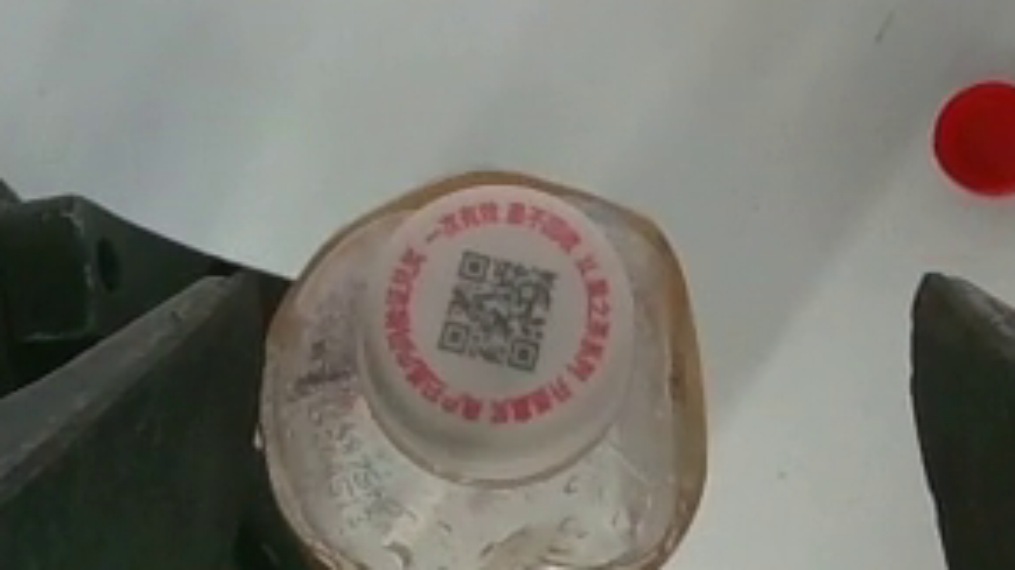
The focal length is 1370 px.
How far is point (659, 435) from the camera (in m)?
0.181
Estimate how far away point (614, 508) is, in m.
0.178
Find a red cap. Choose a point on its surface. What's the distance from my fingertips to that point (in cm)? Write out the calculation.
Where the fingertips would meet: pixel (581, 307), depth ≈ 14.9 cm
Red cap: pixel (992, 127), depth ≈ 39.1 cm
Forward = object depth − fingertip depth = 39.1 − 14.9 = 24.2 cm
Right of the fingertips ≈ 11.5 cm
Down from the fingertips ≈ -2.4 cm
Straight-line distance = √(forward² + right² + down²) = √(24.2² + 11.5² + (-2.4)²) = 26.9 cm
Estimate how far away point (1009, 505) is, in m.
0.114
